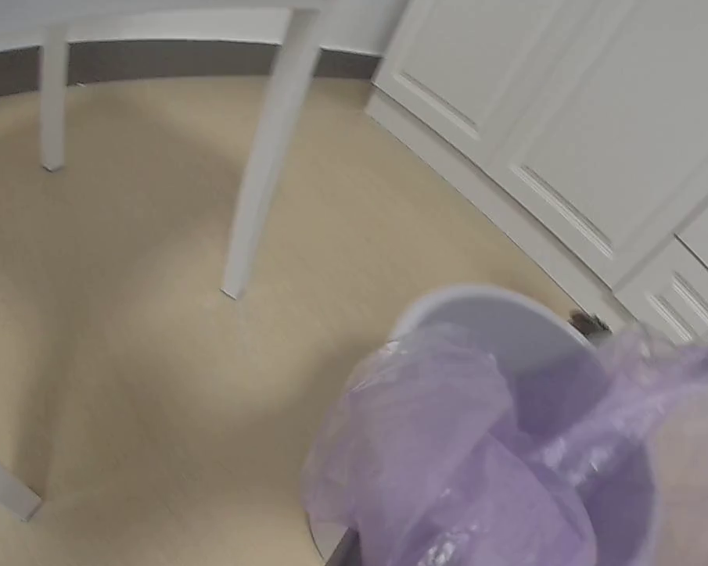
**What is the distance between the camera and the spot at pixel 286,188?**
approximately 71 centimetres

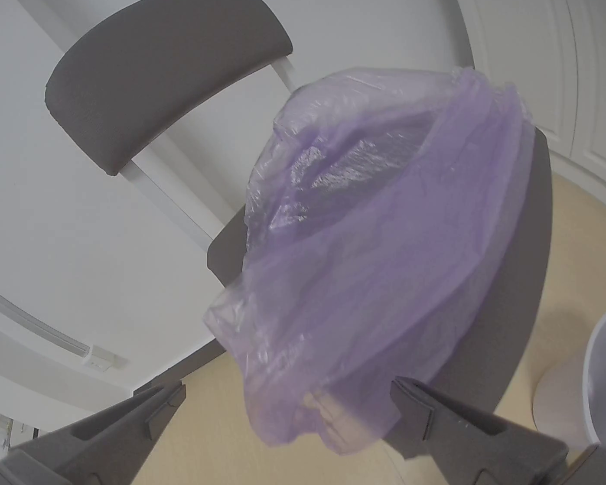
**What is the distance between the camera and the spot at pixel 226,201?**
approximately 70 centimetres

